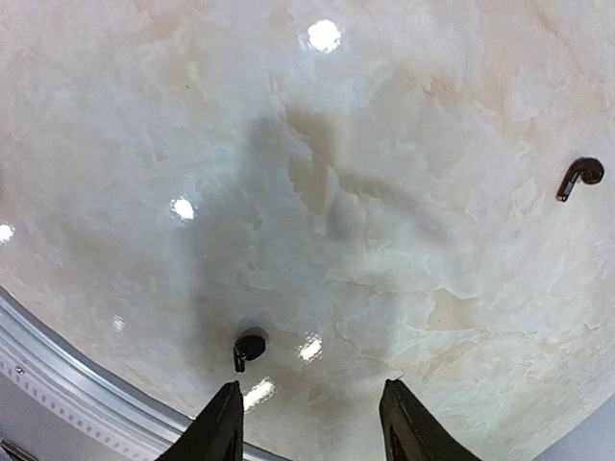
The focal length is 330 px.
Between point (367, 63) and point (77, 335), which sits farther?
point (77, 335)

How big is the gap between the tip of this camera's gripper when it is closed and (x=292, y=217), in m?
0.082

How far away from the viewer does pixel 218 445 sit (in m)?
0.066

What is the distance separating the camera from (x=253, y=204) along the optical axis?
0.483ft

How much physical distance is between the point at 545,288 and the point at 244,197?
189mm

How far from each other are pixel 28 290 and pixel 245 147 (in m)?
0.191

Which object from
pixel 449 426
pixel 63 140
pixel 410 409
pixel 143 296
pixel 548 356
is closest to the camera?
pixel 410 409

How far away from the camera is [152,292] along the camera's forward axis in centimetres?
16.7

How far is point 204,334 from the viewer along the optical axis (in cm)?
17.9

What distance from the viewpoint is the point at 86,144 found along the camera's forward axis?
133 mm

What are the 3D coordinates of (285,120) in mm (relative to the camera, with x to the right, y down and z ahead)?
(-10, -46, 133)

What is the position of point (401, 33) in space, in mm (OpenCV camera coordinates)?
(39, -82, 117)

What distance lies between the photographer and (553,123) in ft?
0.424

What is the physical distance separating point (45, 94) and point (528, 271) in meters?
0.286

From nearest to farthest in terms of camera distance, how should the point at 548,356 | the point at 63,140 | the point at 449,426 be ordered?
the point at 63,140 < the point at 548,356 < the point at 449,426

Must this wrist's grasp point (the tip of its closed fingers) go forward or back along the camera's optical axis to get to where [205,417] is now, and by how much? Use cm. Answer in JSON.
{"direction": "back", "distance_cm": 2.2}

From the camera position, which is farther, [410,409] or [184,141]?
[184,141]

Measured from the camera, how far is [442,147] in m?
0.137

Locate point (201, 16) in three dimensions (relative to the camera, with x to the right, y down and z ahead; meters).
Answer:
(-0.045, -0.090, 0.113)

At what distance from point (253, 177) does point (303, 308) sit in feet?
0.243

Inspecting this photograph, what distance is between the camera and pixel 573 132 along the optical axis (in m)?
0.130

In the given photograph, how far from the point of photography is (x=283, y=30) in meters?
0.117

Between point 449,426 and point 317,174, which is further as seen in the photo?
point 449,426

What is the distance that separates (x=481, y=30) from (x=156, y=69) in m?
0.146

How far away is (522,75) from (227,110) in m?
0.138

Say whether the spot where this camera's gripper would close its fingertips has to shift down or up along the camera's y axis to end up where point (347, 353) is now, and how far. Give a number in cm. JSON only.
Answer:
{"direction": "down", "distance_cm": 2.1}

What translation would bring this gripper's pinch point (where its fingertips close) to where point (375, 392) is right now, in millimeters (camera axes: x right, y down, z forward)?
(44, 58, 108)
